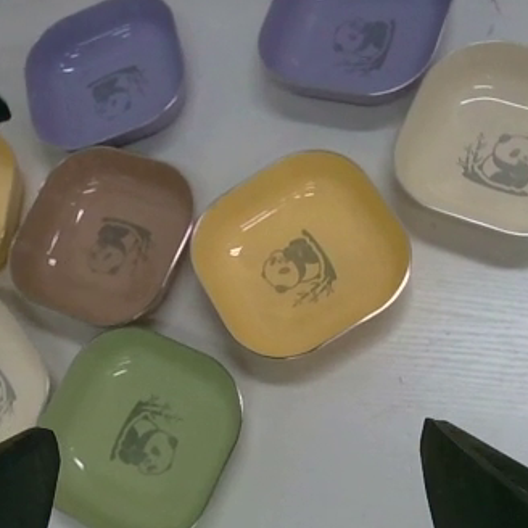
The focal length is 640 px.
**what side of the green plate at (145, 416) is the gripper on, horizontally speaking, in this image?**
Right

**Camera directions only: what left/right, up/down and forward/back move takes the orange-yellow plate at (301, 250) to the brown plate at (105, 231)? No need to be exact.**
16 cm to the left, 2 cm up, 5 cm forward

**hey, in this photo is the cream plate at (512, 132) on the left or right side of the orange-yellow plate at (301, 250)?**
Right

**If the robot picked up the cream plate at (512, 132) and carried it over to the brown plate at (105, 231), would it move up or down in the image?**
Down

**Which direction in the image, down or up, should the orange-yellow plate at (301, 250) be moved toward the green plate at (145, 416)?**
Down

